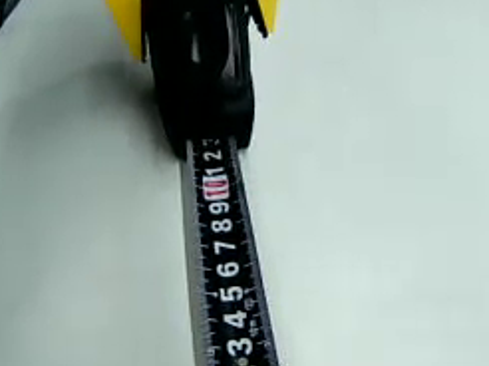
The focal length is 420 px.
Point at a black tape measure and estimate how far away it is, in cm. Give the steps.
Pixel: (235, 333)
Edges: (196, 298), (261, 285)
Apparent size = √((261 − 196)² + (298 − 285)²) = 66 px
True size ≈ 2.3 cm
Depth = focal length × true size / apparent size = 420 × 2.3 / 66 = 14.6 cm
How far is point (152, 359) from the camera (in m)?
0.143
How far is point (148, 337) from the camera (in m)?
0.148
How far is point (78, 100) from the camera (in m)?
0.243
